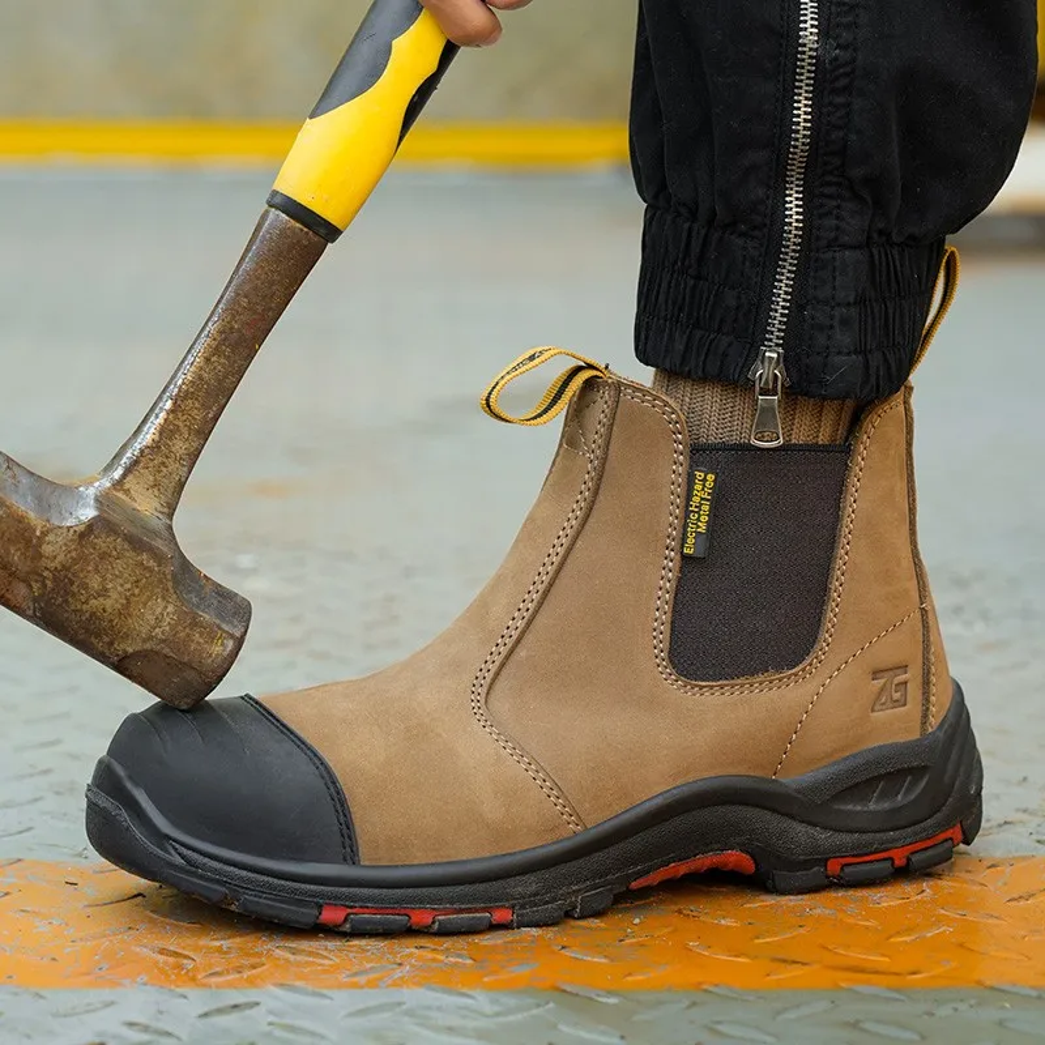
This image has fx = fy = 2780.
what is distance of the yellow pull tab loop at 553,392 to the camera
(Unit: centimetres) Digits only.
96.0

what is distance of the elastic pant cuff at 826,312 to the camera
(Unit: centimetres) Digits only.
93.1

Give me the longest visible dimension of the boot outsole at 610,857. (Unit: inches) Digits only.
11.7

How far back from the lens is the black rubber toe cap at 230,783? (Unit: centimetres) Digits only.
92.2

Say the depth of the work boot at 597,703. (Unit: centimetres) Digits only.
95.6

